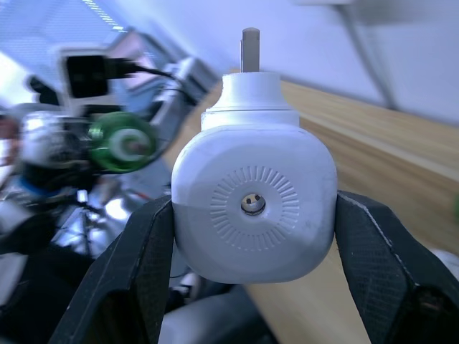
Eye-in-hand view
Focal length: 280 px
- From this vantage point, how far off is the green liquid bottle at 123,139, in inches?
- Around 8.4 in.
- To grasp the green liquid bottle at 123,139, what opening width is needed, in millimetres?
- Probably around 49 mm.
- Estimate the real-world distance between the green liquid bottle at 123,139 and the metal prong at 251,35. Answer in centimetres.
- roughly 14.2 cm
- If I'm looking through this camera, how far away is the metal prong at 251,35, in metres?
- I'd estimate 0.107 m.
